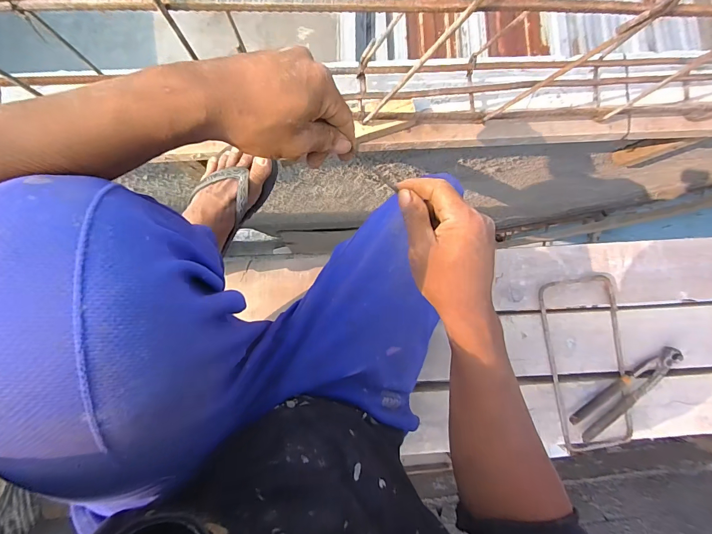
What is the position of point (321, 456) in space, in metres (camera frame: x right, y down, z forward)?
(-0.033, 0.184, 0.348)

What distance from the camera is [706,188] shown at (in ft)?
5.167

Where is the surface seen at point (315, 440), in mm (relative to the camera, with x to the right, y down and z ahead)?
(-40, 174, 359)

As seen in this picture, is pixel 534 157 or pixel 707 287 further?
pixel 534 157

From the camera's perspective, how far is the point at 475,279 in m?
0.303

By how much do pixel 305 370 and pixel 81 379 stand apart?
0.985 ft

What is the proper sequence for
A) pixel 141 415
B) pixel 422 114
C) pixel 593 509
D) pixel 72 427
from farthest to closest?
pixel 593 509, pixel 422 114, pixel 141 415, pixel 72 427

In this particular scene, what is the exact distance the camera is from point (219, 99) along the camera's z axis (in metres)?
0.225

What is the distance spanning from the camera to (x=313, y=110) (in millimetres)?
262

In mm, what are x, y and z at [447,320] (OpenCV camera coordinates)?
(81, 48, 319)

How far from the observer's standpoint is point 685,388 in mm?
642

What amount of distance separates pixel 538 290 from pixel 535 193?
192.5cm

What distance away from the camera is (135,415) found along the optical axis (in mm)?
160

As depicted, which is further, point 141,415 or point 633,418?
point 633,418

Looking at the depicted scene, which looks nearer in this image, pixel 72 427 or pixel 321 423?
pixel 72 427

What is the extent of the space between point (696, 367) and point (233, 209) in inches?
33.06

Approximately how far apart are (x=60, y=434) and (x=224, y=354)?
106 mm

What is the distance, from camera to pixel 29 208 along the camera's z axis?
153mm

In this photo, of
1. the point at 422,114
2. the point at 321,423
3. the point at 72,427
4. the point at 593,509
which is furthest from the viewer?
the point at 593,509

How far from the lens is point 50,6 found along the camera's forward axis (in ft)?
1.100

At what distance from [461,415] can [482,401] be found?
1.51 inches

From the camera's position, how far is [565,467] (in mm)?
1734

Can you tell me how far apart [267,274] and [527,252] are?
0.455m
